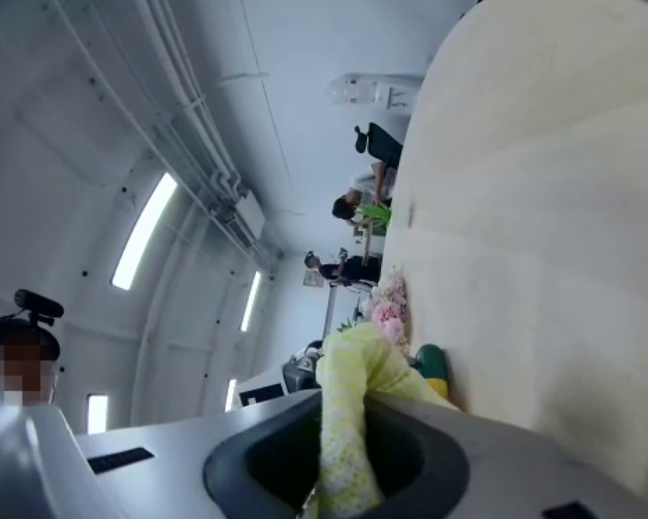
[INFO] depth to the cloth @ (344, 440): 65 mm
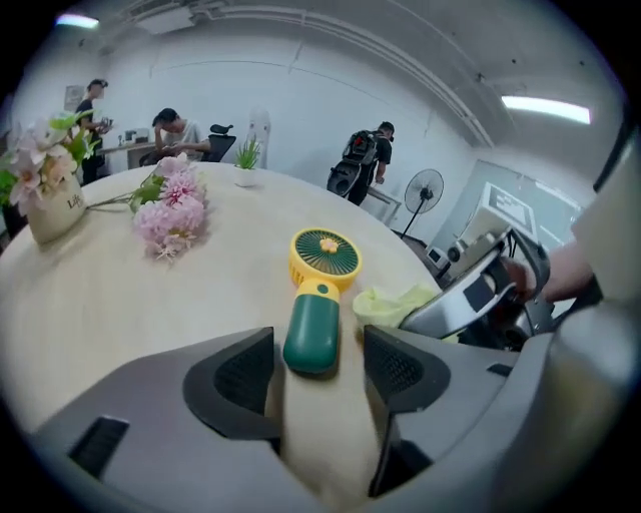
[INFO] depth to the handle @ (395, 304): 110 mm
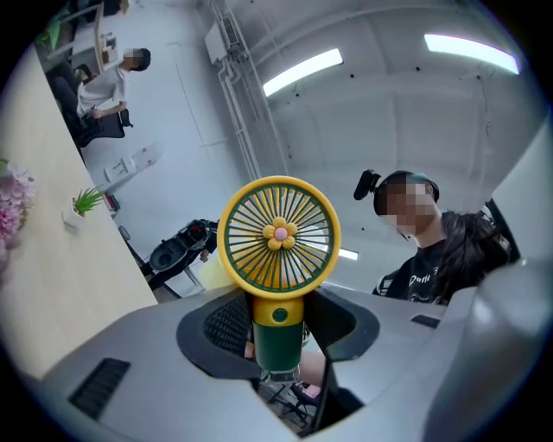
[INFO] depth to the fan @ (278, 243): 82 mm
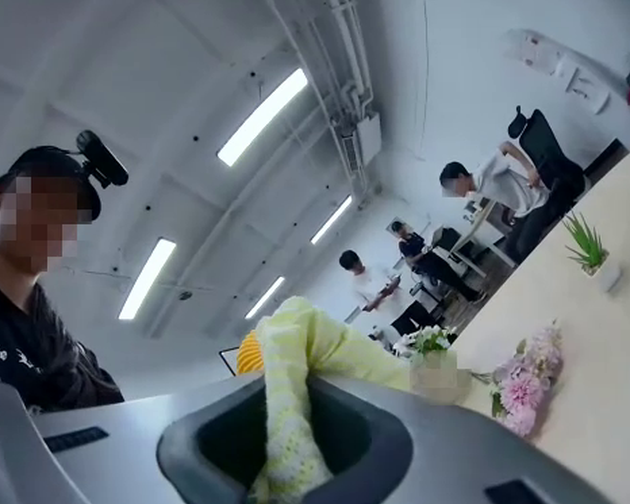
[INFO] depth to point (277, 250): 4600 mm
